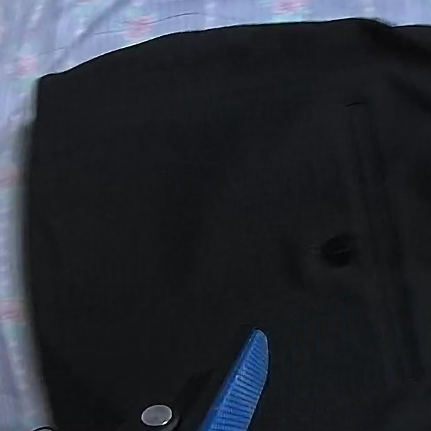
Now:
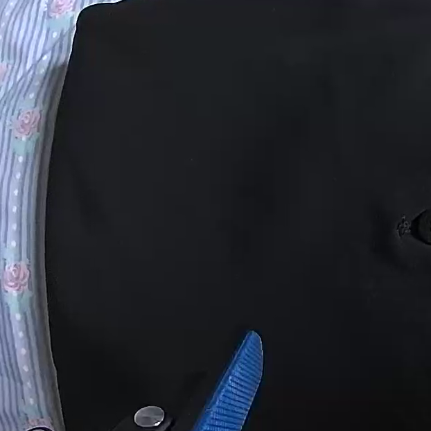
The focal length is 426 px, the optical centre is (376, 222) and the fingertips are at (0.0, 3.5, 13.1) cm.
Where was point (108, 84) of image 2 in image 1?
[63, 143]
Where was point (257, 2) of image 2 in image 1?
[176, 61]
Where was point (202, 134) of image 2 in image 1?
[138, 182]
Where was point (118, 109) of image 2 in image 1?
[73, 165]
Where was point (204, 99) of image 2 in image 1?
[138, 152]
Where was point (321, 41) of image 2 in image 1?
[232, 89]
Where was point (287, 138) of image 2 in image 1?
[205, 181]
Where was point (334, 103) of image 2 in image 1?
[243, 145]
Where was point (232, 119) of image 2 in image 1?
[161, 168]
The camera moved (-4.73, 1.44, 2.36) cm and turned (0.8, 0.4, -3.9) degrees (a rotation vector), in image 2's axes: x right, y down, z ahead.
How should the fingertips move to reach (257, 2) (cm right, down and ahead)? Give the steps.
Match in image 1: (176, 61)
Lens distortion: too large to triangulate
Estimated depth ≈ 19.2 cm
Right of the camera ≈ -6.1 cm
Down from the camera ≈ -11.4 cm
From the fingertips = (right, down, depth) − fingertips = (-6.1, -11.4, 19.2) − (0.0, 3.5, 13.1) = (-6.1, -14.9, 6.1) cm
Is that point where the fingertips would close? no
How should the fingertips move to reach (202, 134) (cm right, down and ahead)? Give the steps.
Match in image 1: (138, 182)
Lens distortion: too large to triangulate
Estimated depth ≈ 17.9 cm
Right of the camera ≈ -7.9 cm
Down from the camera ≈ -4.0 cm
From the fingertips = (right, down, depth) − fingertips = (-7.9, -4.0, 17.9) − (0.0, 3.5, 13.1) = (-7.9, -7.5, 4.8) cm
Is that point where the fingertips would close? no
